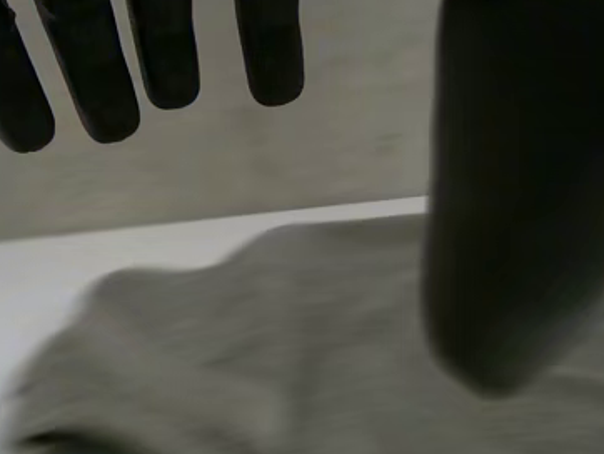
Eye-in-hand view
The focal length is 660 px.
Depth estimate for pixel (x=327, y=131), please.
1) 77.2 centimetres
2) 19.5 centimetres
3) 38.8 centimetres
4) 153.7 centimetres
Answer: 1
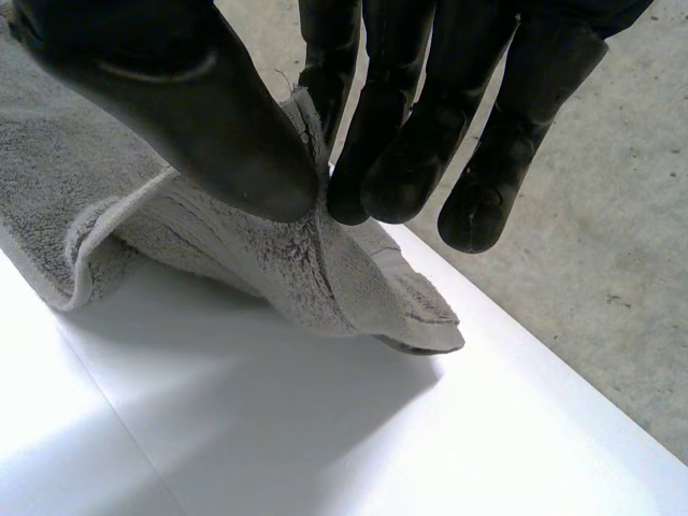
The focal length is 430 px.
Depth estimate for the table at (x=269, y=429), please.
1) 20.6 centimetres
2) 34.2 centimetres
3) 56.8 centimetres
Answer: 1
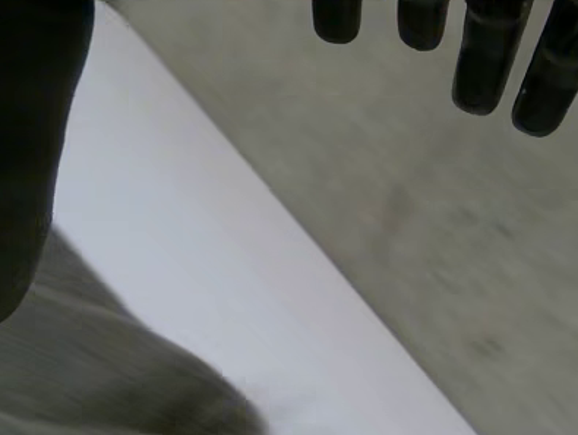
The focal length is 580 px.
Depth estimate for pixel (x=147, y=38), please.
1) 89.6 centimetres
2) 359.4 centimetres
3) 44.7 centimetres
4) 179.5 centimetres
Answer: 1
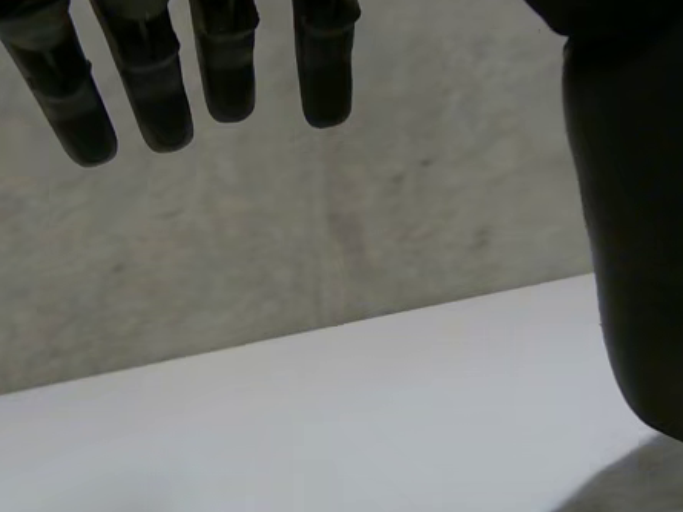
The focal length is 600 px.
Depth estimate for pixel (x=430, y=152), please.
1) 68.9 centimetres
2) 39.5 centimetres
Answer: 1
